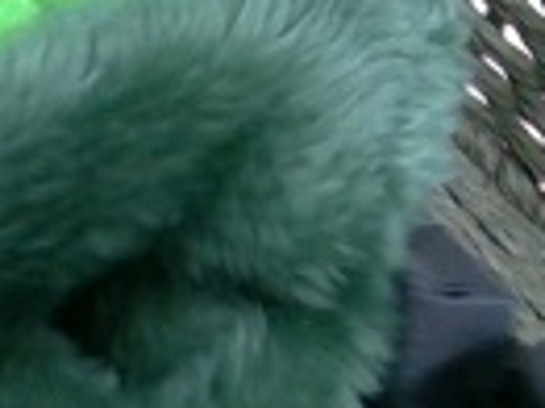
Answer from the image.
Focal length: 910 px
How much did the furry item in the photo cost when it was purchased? The purchase price cannot be determined from the photo.
What depth would a depth sensor at the camera report for the point at <214, 118>? Reply in plain English. The point at <214, 118> has a depth from the camera of 0.075 m.
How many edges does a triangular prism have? A triangular prism has nine edges.
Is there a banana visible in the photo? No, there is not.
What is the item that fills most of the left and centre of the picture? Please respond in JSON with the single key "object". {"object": "green furry plush item"}
Is the point at <297, 47> nearer than 0.1 m to the camera or not? Answer yes or no. yes
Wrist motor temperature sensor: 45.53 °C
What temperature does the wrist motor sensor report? The wrist motor sensor reports a temperature of 45.53 °C.
